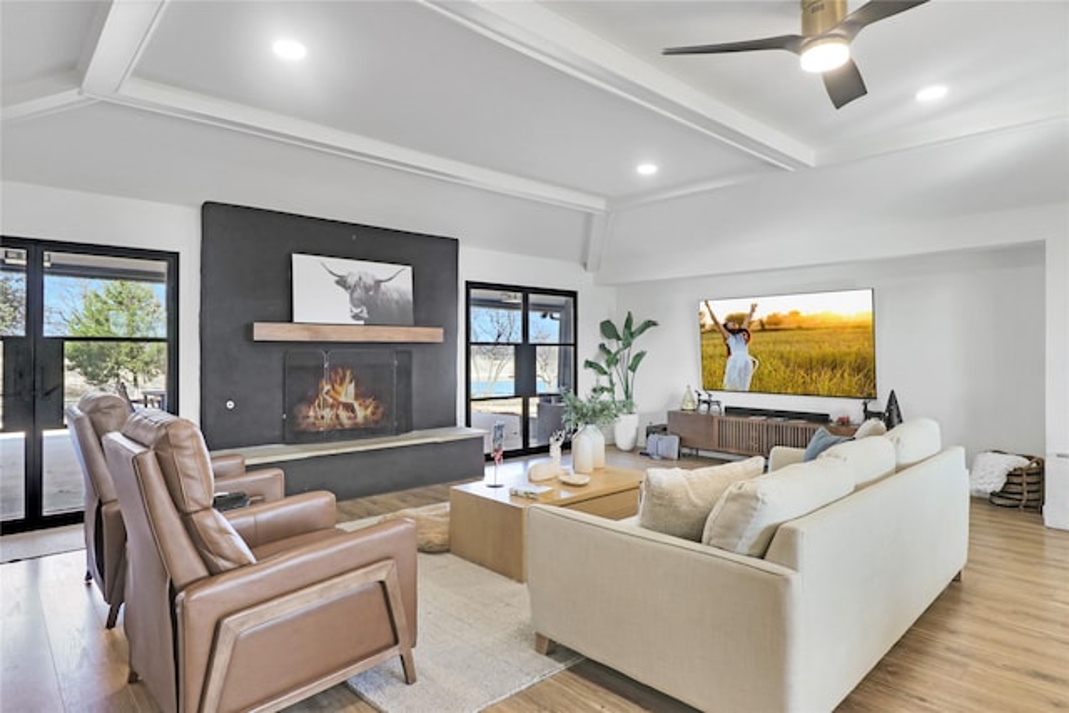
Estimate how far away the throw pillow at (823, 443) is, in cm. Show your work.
Opposite edges: (803, 461), (849, 435)
True size ≈ 32.1 cm
Size in pixels = sqrt((849 - 803)^2 + (461 - 435)^2) = 53 px
Focal length ≈ 610 px
Depth = focal length * true size / size in pixels = 610 * 32.1 / 53 = 369.5 cm
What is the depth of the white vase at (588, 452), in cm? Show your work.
Opposite edges: (590, 424), (590, 474)
True size ≈ 36.9 cm
Size in pixels = 474 - 424 = 50 px
Depth = focal length * true size / size in pixels = 610 * 36.9 / 50 = 450.2 cm
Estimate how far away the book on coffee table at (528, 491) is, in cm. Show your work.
Opposite edges: (510, 487), (550, 492)
True size ≈ 25.4 cm
Size in pixels = sqrt((550 - 510)^2 + (492 - 487)^2) = 40 px
Depth = focal length * true size / size in pixels = 610 * 25.4 / 40 = 387.4 cm
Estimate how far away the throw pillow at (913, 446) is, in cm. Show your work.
Opposite edges: (894, 447), (941, 431)
True size ≈ 26.9 cm
Size in pixels = sqrt((941 - 894)^2 + (447 - 431)^2) = 50 px
Depth = focal length * true size / size in pixels = 610 * 26.9 / 50 = 328.2 cm
